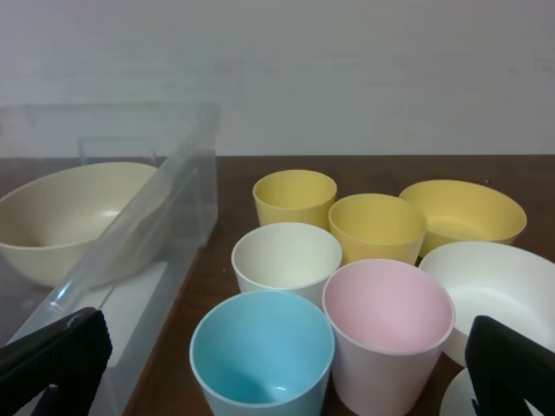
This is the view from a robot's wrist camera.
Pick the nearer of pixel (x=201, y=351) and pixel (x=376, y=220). pixel (x=201, y=351)
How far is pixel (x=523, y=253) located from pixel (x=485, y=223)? roughly 10.4 cm
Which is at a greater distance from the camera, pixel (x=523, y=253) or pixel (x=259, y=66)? pixel (x=259, y=66)
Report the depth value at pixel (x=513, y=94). roughly 54.1 cm
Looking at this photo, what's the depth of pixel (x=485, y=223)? roughly 40.5 cm
